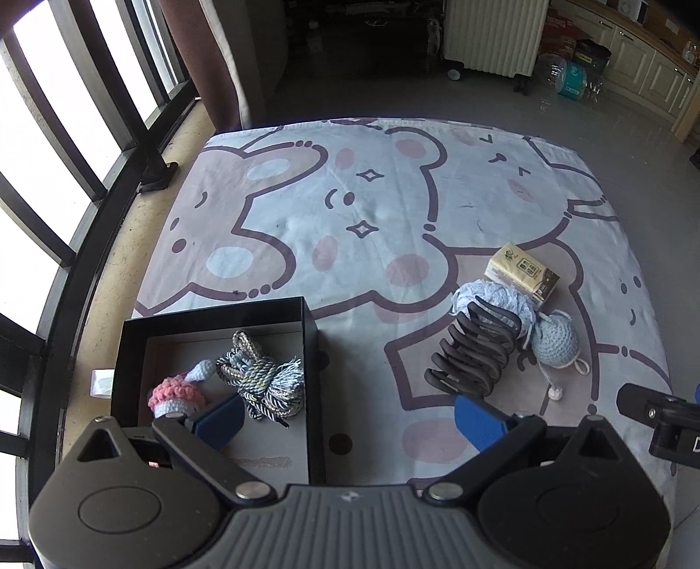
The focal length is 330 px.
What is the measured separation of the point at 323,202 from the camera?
1.303 feet

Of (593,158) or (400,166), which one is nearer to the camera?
(400,166)

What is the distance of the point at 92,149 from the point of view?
370 millimetres

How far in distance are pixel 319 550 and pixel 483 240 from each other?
14.99 inches

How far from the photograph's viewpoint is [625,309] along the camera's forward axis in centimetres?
31.4

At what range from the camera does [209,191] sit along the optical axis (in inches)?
17.01

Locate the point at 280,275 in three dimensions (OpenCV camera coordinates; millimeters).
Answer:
(-77, -48, 353)

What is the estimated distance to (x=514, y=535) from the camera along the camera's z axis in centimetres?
4.4

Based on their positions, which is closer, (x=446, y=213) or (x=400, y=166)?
(x=446, y=213)

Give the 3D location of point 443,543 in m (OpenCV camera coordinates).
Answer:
(0.016, 0.039, 0.046)

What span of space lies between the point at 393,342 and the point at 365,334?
0.03 meters

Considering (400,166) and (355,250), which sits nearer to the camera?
(355,250)

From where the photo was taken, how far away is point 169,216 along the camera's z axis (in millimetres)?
430

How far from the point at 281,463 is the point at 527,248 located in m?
0.37

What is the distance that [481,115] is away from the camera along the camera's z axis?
77.7 cm

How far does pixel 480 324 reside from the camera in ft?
0.90

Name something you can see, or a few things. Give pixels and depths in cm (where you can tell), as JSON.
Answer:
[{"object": "cartoon-print mat", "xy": [372, 210], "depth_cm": 38.6}, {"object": "pink crocheted toy", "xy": [174, 396], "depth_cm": 25.7}, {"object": "yellow tissue pack", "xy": [520, 272], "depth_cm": 30.5}, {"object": "blue crocheted ball", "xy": [556, 339], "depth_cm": 25.8}, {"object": "window railing", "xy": [74, 165]}, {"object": "curtain", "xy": [205, 57], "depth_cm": 38.3}]

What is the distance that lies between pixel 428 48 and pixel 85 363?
1.22m
